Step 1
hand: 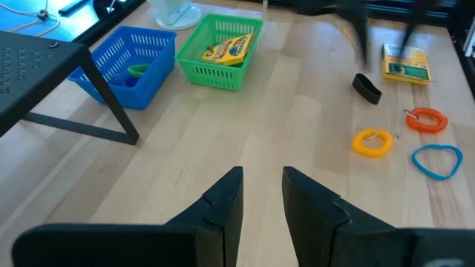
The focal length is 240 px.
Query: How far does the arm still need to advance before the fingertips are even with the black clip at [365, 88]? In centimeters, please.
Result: 29.2
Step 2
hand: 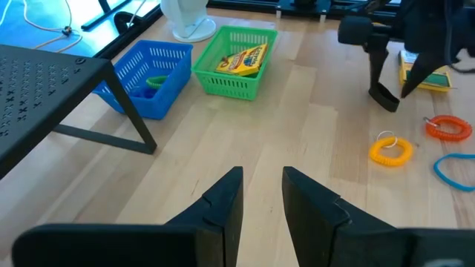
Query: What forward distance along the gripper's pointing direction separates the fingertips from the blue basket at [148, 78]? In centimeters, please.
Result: 33.3
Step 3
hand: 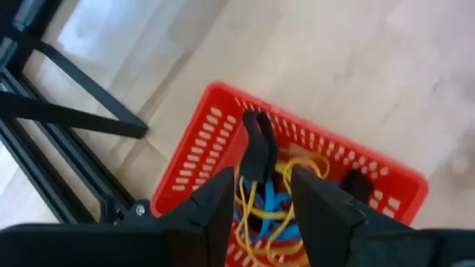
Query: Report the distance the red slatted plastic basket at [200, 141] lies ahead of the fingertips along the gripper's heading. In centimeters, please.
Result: 8.7
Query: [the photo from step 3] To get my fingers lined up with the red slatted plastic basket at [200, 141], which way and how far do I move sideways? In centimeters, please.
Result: left 4.2
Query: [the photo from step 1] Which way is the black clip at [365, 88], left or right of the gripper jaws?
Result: right
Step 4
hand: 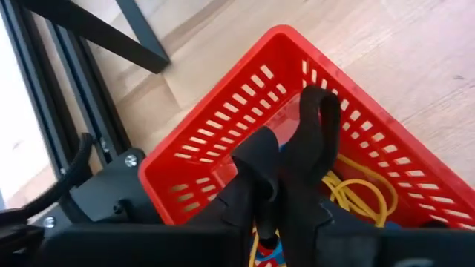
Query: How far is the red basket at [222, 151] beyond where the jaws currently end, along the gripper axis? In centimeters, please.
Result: 6.0
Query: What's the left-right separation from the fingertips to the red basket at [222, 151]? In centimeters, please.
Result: left 2.3
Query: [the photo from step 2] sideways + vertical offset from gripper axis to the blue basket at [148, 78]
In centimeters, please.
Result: left 17.1, up 0.7
